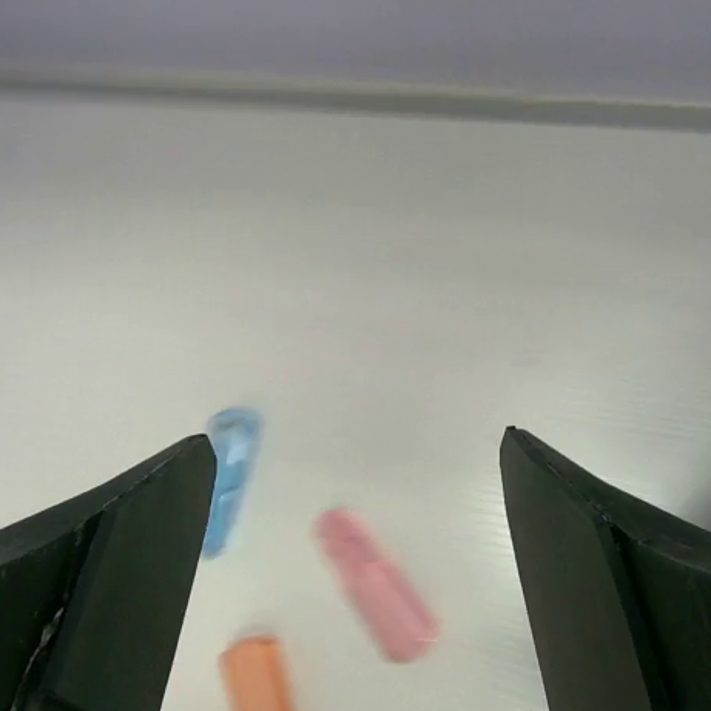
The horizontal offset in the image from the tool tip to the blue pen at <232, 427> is 0.084 m left.
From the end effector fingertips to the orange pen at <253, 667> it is 0.211 m.
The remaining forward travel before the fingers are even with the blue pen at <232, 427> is 0.133 m.
